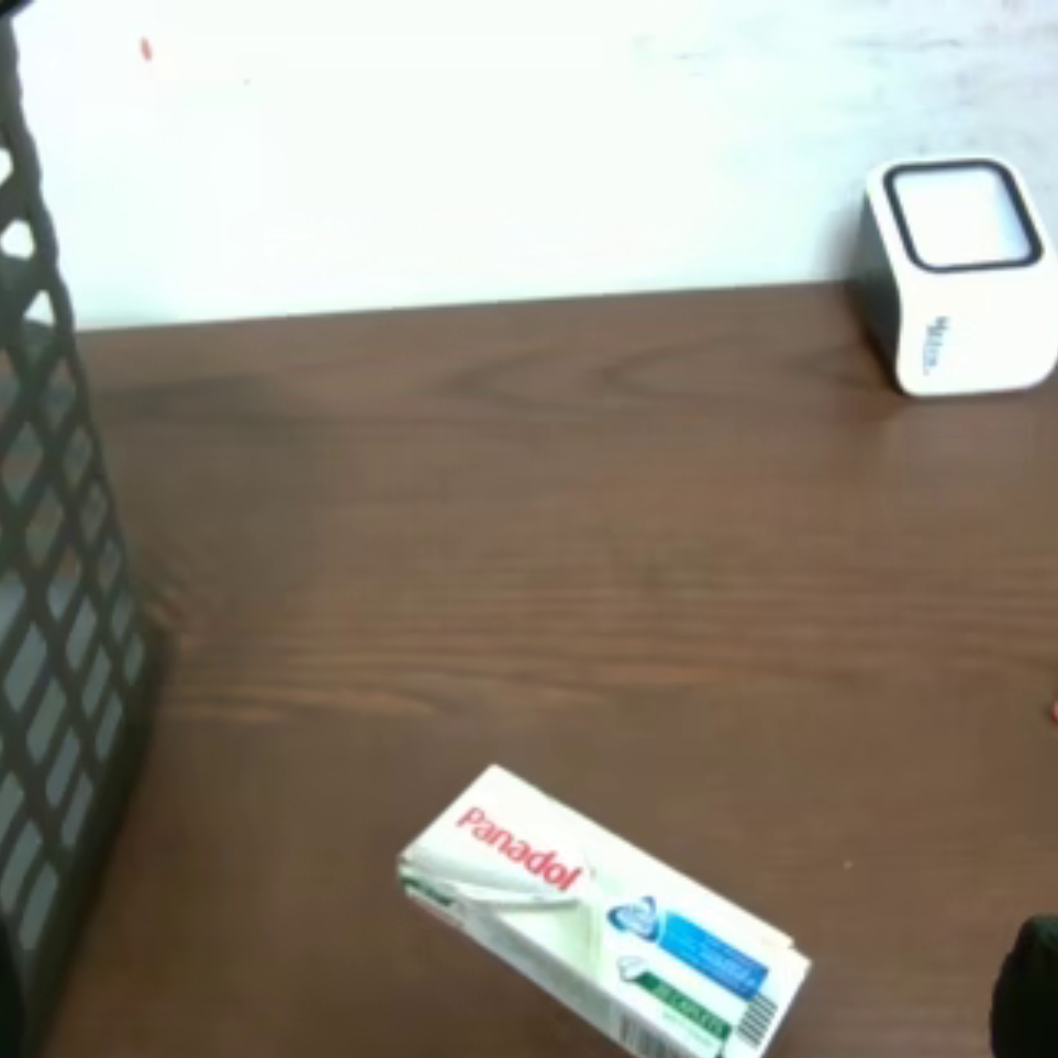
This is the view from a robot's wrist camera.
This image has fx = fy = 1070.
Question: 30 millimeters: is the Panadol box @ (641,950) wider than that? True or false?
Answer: True.

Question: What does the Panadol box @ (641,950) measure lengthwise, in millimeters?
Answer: 128 millimeters.

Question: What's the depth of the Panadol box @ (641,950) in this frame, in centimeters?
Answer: 32.7 centimeters.

